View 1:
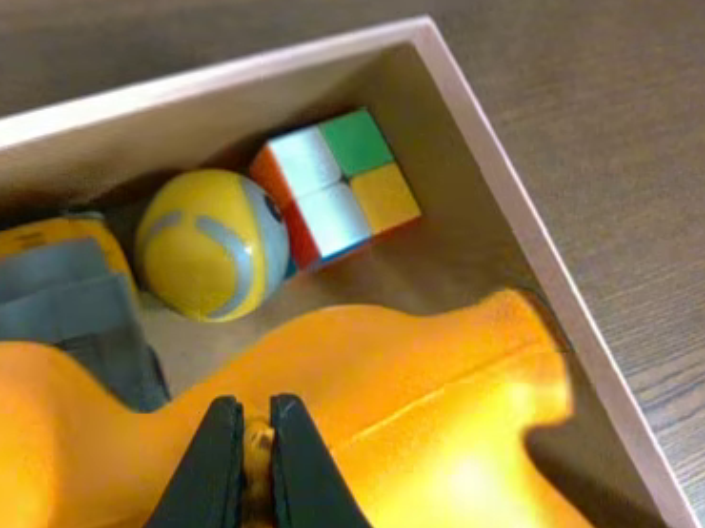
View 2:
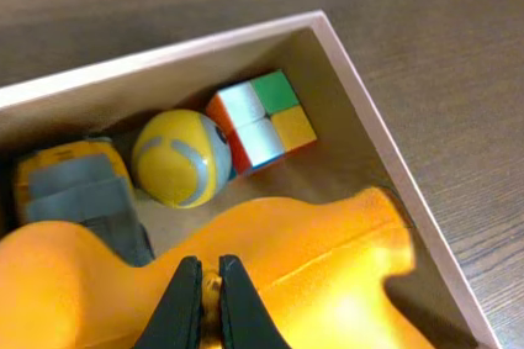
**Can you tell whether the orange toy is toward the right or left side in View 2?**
Left

